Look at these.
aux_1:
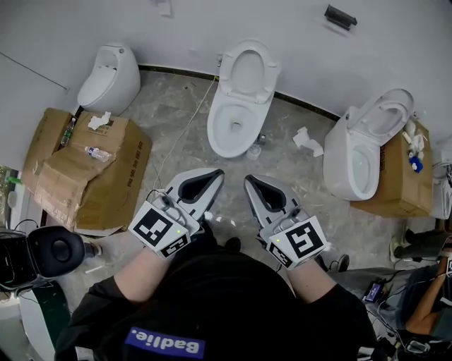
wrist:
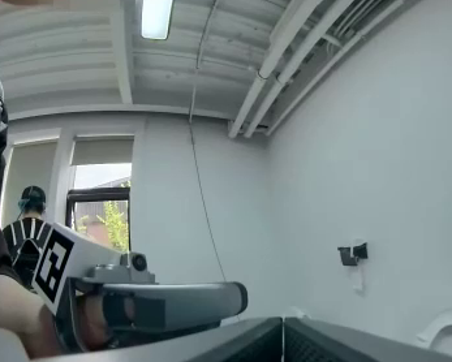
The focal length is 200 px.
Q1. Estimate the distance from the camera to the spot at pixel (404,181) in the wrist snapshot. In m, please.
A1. Approximately 0.80 m.

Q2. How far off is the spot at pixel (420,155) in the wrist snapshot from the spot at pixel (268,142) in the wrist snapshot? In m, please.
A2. Approximately 1.84 m.

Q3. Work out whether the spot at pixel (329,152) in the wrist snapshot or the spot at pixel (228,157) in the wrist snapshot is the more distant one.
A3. The spot at pixel (228,157) in the wrist snapshot.

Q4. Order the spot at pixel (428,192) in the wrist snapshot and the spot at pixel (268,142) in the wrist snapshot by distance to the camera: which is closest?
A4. The spot at pixel (428,192) in the wrist snapshot.

